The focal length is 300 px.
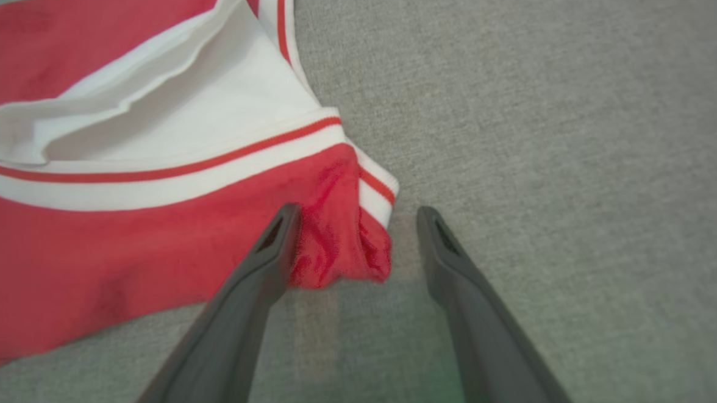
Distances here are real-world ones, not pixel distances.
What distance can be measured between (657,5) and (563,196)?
10.2cm

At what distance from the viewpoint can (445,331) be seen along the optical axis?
0.09 meters

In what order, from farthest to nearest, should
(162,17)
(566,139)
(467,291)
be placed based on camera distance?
(162,17)
(566,139)
(467,291)

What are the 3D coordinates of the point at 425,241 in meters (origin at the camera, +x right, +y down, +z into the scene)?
(0.020, 0.012, 0.090)

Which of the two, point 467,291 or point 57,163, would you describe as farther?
point 57,163

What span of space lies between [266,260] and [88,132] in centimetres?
10.2

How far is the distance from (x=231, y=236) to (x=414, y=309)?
0.213 feet

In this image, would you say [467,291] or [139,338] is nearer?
[467,291]

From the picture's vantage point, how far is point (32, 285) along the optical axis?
0.10 meters

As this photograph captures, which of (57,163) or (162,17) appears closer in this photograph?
(57,163)

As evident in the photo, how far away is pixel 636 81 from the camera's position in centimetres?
10.4

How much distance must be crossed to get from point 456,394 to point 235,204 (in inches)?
3.59

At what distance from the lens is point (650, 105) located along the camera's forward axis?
0.328 ft

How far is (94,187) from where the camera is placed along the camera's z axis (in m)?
0.11

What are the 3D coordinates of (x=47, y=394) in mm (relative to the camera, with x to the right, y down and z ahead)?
(-112, 70, 100)

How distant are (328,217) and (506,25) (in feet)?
0.36

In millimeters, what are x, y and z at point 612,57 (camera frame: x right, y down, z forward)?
(97, -55, 108)

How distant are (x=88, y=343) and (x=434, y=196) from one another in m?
0.13

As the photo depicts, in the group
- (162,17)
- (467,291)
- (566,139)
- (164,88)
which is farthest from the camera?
(162,17)

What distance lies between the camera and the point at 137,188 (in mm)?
113

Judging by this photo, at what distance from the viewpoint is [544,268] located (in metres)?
0.09

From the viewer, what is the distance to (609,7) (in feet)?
0.38

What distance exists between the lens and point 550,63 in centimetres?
11.1
